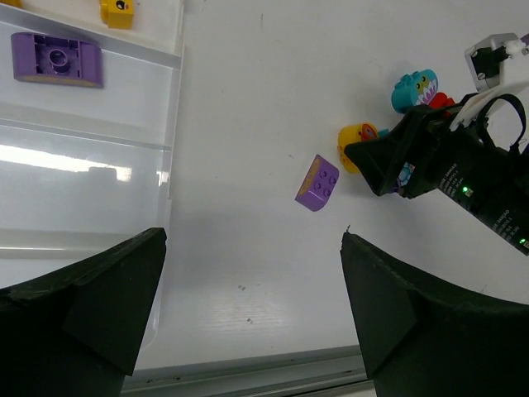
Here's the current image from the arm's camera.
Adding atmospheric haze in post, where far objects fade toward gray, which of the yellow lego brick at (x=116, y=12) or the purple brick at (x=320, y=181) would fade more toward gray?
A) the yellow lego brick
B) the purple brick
B
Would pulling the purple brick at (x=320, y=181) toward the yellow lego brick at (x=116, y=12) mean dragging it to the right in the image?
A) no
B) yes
A
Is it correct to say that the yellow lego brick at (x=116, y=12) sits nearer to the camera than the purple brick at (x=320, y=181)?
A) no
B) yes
B
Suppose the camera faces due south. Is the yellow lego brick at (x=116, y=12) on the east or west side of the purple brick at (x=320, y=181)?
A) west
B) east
B
